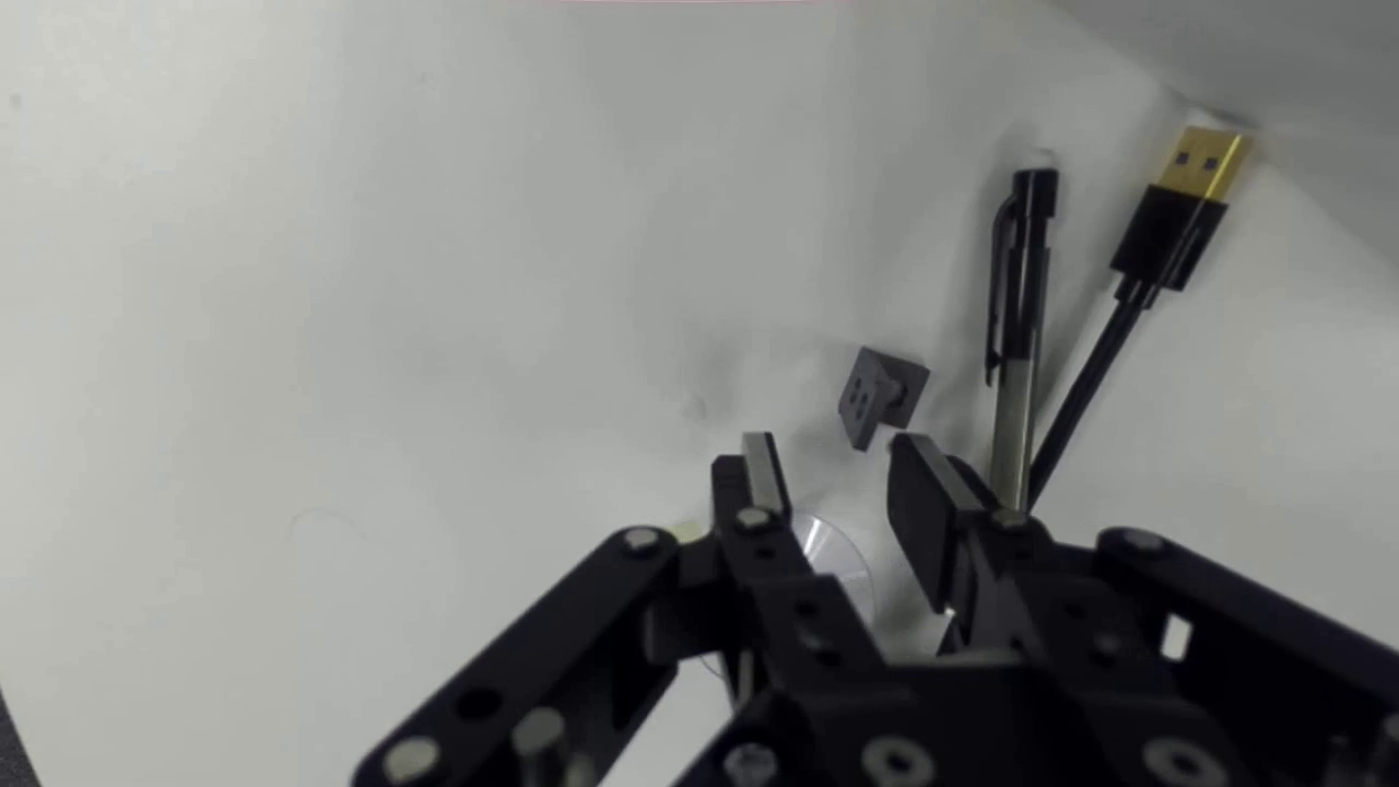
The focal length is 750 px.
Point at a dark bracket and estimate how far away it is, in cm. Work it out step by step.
Pixel: (886, 380)
Edges: (859, 449), (896, 358)
Apparent size = √((896 − 859)² + (449 − 358)²) = 98 px
Actual size ≈ 2.2 cm
Depth = focal length × actual size ÷ apparent size = 750 × 2.2 ÷ 98 = 16.8 cm
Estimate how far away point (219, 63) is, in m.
0.16
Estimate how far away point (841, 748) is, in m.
0.07
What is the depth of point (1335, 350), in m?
0.17
